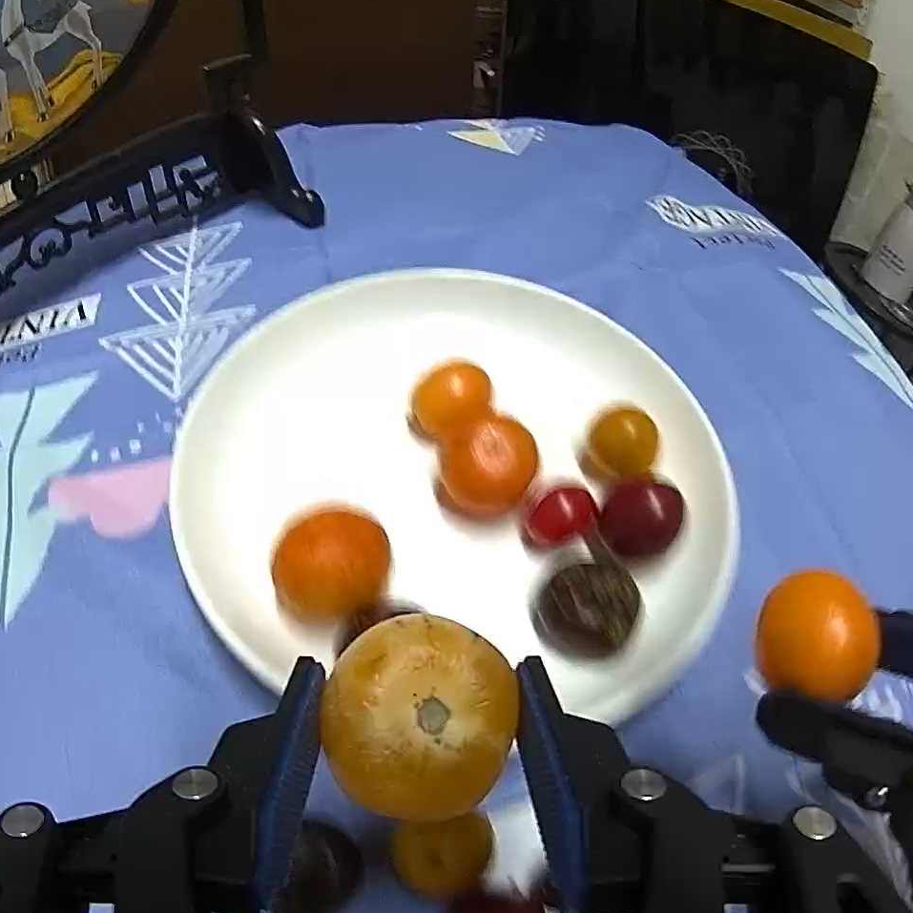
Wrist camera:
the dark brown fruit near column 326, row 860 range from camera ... 0.176 metres
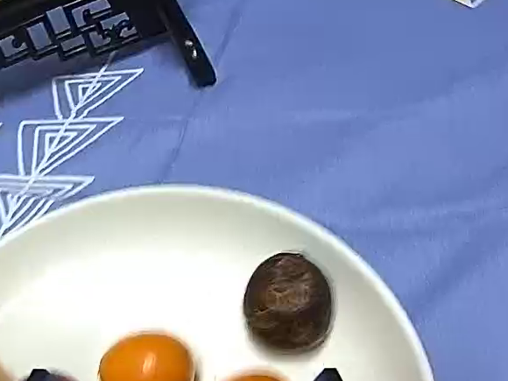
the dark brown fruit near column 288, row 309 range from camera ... 0.215 metres
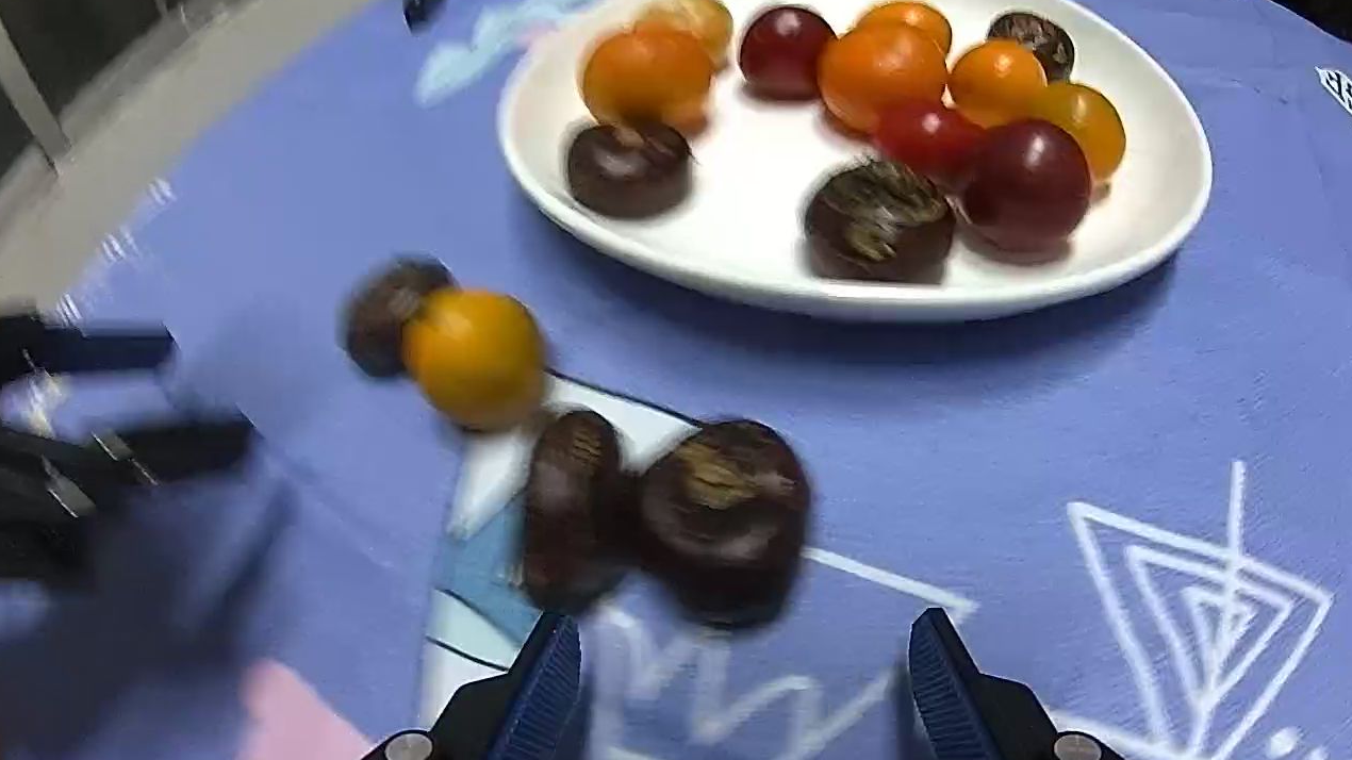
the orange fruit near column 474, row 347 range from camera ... 0.149 metres
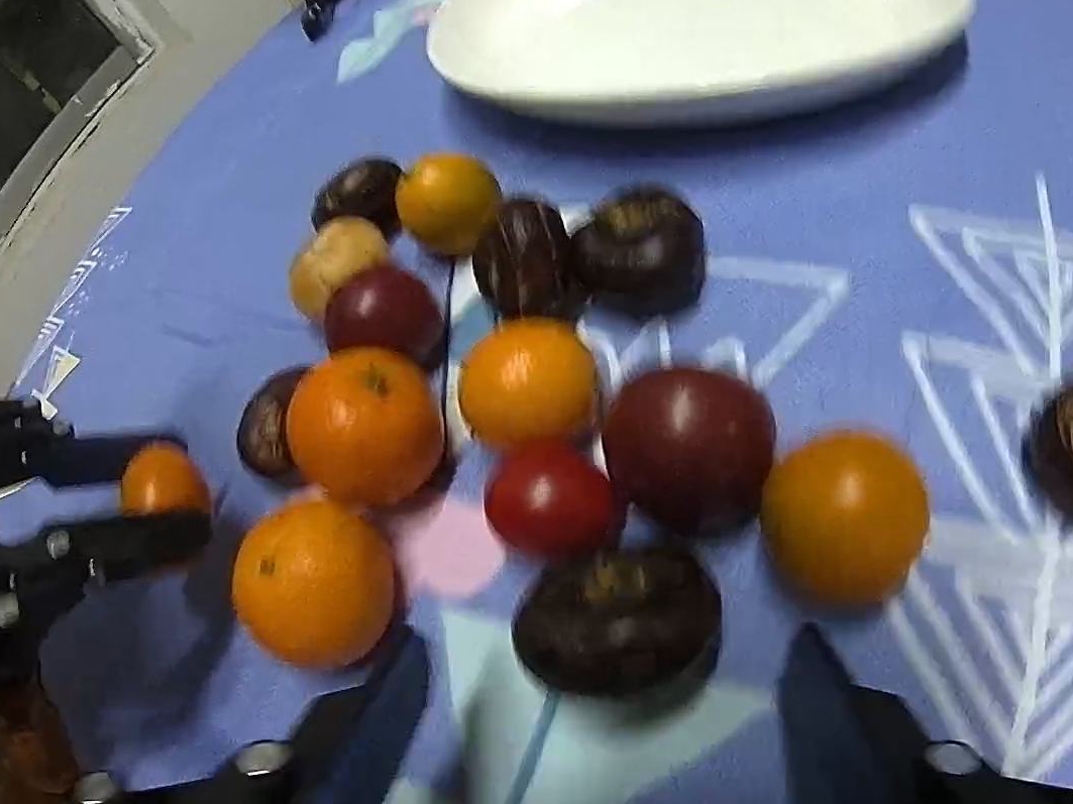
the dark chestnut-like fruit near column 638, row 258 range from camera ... 0.165 metres
